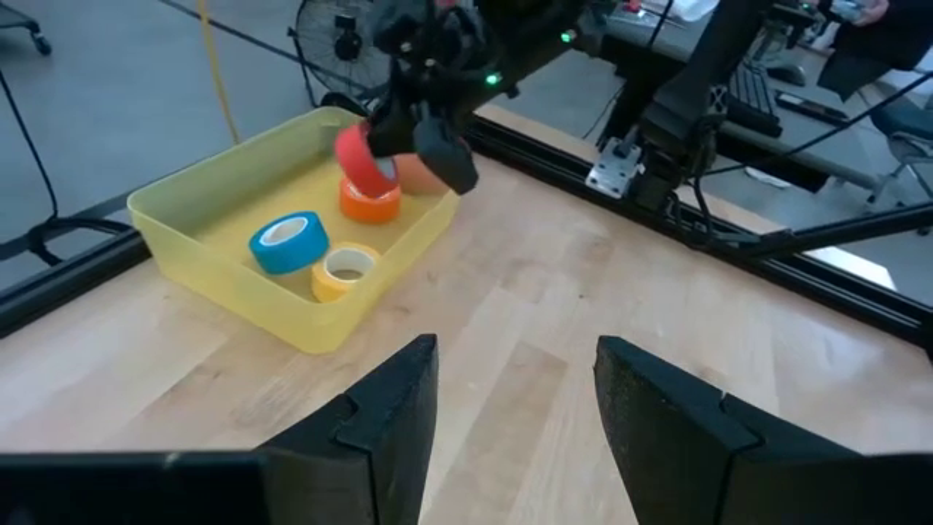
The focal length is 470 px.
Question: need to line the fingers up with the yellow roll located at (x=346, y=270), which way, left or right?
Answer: left

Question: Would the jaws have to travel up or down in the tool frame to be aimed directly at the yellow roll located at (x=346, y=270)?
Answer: Down.

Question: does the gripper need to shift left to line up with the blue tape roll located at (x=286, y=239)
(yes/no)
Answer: Yes.

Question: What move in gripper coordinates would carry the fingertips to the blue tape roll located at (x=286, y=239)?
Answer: Left 16.0 cm, down 5.4 cm, forward 26.9 cm.

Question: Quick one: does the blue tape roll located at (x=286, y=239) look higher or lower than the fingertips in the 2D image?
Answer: Higher.

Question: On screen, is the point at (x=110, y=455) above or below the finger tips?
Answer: Below.

